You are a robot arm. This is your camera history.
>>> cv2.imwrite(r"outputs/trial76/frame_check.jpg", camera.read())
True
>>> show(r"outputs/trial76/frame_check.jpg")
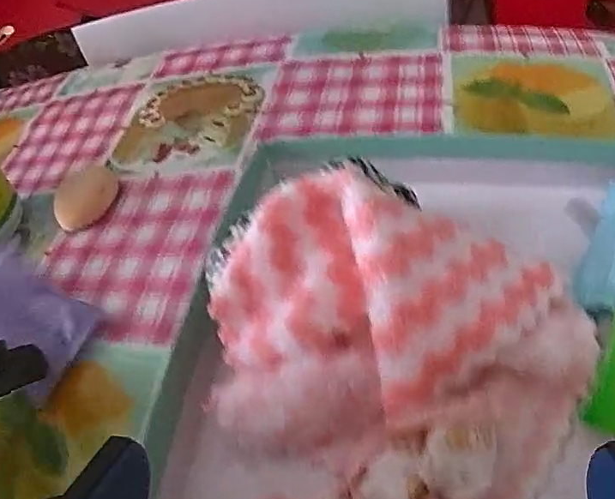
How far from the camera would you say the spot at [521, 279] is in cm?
17.7 cm.

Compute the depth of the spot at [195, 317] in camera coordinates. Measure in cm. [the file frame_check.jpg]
22.4 cm.

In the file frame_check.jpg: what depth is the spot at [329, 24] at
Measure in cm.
46.1 cm.

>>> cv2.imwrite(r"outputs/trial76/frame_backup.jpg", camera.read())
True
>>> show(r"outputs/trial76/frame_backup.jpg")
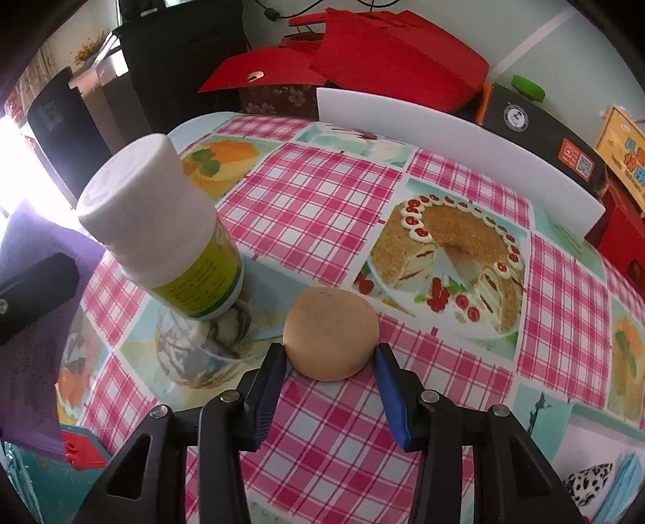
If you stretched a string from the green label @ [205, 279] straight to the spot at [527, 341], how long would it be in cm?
19.2 cm.

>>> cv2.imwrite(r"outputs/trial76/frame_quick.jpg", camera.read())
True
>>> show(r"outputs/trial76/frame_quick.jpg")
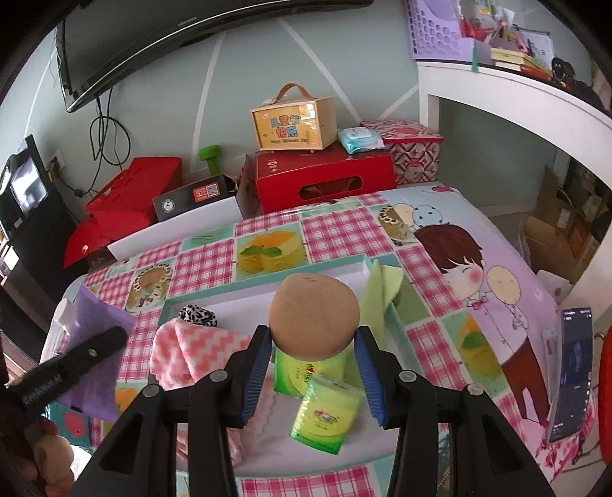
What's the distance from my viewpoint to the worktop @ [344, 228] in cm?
38.3 cm.

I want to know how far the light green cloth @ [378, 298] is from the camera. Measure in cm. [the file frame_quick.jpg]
24.4 cm.

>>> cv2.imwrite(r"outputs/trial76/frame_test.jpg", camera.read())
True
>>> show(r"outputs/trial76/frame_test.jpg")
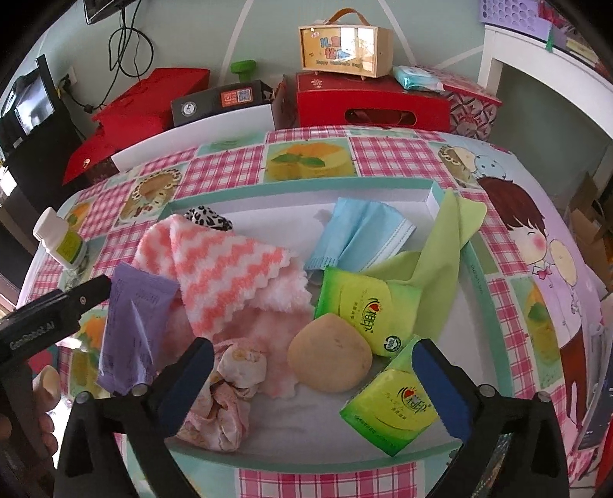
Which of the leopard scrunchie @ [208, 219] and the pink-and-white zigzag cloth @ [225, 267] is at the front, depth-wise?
The pink-and-white zigzag cloth.

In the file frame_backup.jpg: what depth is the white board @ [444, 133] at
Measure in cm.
22.0 cm.

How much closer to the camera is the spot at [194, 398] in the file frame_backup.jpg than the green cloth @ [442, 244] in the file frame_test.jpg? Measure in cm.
4.7 cm.

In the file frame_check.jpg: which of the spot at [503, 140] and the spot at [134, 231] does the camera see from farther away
The spot at [134, 231].

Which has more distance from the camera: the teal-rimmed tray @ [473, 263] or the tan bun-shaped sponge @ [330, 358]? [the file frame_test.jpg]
The teal-rimmed tray.

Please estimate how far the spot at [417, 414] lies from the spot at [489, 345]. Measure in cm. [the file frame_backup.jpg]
8.5 cm.

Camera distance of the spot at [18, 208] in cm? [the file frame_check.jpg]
35.1 cm.

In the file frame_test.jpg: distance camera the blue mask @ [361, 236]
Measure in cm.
18.3 cm.

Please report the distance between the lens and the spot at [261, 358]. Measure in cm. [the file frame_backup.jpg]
13.0 cm.

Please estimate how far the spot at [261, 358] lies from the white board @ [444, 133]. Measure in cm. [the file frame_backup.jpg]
28.5 cm.

